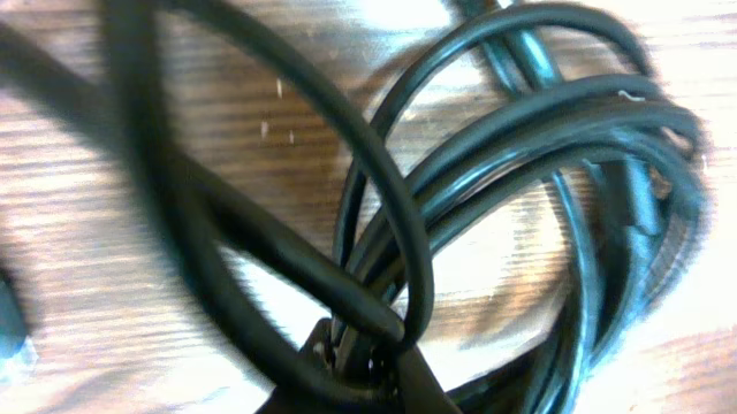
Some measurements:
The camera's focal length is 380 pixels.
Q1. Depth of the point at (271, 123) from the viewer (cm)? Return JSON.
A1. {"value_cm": 9.2}

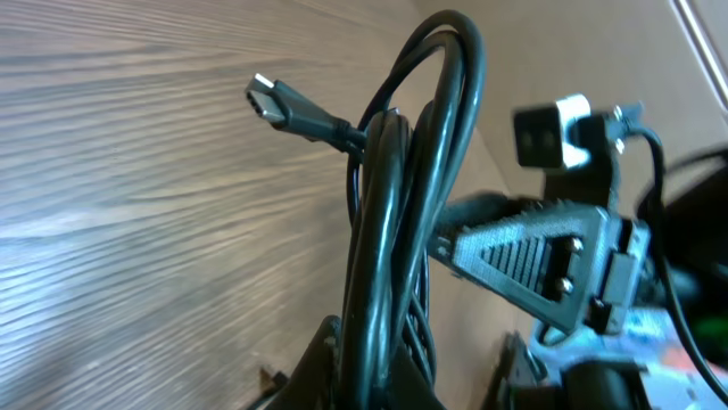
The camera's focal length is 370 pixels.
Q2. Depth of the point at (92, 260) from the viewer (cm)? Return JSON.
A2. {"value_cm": 21.0}

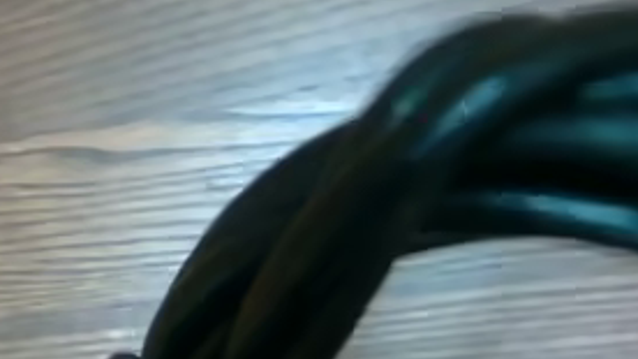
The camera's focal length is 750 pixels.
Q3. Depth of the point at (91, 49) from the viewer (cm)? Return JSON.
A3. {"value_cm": 31.0}

